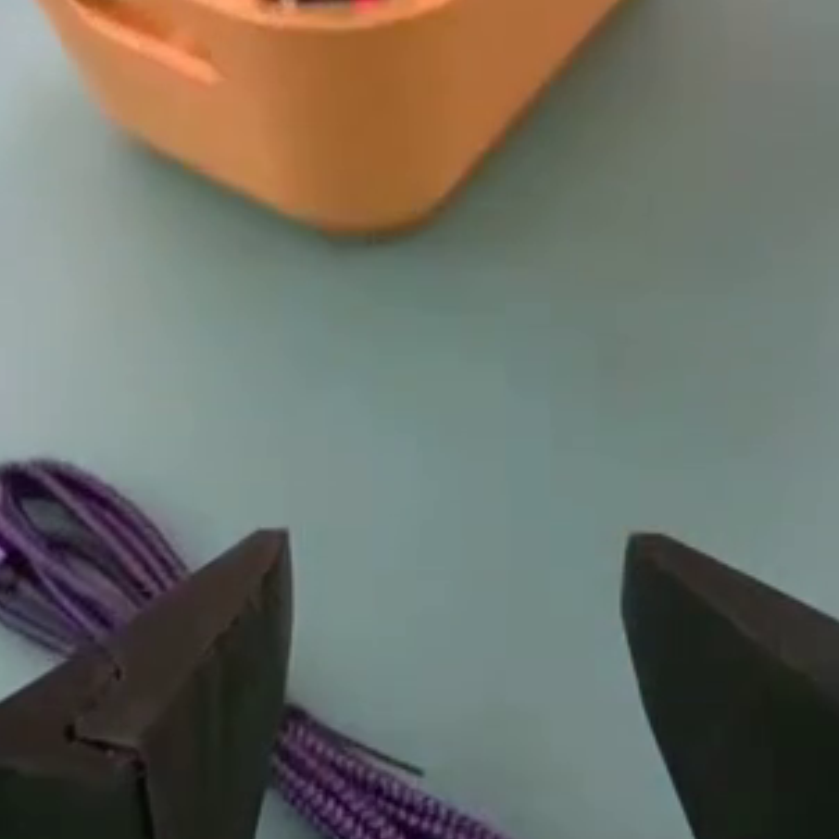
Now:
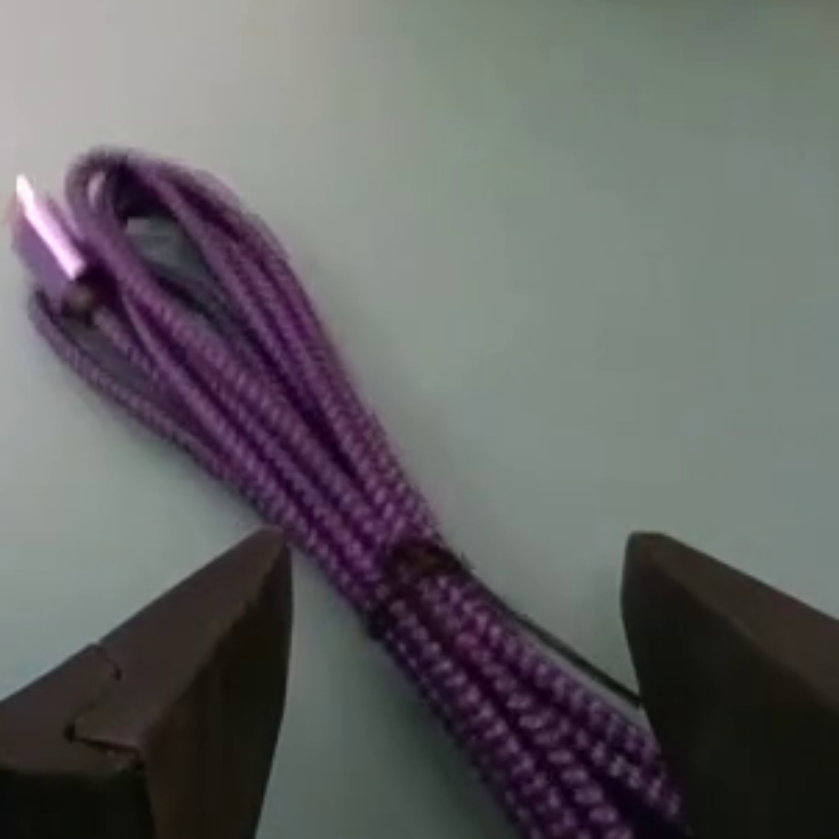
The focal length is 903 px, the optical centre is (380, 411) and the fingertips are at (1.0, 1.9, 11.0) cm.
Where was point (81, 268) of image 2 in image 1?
[3, 554]
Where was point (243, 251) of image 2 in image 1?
[114, 517]
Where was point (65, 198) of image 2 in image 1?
out of view
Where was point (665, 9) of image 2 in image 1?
[384, 271]
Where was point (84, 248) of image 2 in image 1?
out of view
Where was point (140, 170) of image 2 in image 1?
[30, 473]
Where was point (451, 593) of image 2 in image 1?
[297, 732]
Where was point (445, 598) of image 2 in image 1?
[303, 743]
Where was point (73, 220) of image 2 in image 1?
out of view
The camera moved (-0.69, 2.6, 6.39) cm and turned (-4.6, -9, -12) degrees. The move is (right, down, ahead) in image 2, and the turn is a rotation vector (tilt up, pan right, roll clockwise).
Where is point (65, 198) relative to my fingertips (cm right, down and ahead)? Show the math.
Same point in image 1: out of view, so can't triangulate
Depth by eye ≈ 15.5 cm
Right of the camera = (x − centre x) × depth ÷ focal length = (65 − 380) × 15.5 ÷ 903 = -5.4 cm
Down from the camera = (y − centre y) × depth ÷ focal length = (198 − 411) × 15.5 ÷ 903 = -3.7 cm
From the fingertips = (right, down, depth) − fingertips = (-5.4, -3.7, 15.5) − (1.0, 1.9, 11.0) = (-6.4, -5.6, 4.5) cm
Between the fingers? no
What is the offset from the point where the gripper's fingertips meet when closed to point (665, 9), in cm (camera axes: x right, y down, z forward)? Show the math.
Same point in image 1: (384, 271)
Lens distortion: small
With the camera's turn undone = (384, 271) rotated by (4.6, 9, 12) degrees = (565, 212)
Disparity in y = 212 − 9 = 203 px
Pixels from centre = 212 − 411 = -199 px
Depth = (focal length × move down − pixels from centre × move ahead) ÷ disparity = (903 × 2.6 − (-199) × 6.39) ÷ 203 = (2347.8 − (-1271.61)) ÷ 203 = 3619.41 ÷ 203 = 17.8 cm
Right of the camera = (x − centre x) × depth ÷ focal length = (665 − 380) × 17.8 ÷ 903 = 5.6 cm
Down from the camera = (y − centre y) × depth ÷ focal length = (9 − 411) × 17.8 ÷ 903 = -7.9 cm
From the fingertips = (right, down, depth) − fingertips = (5.6, -7.9, 17.8) − (1.0, 1.9, 11.0) = (4.6, -9.8, 6.8) cm
Between the fingers? no
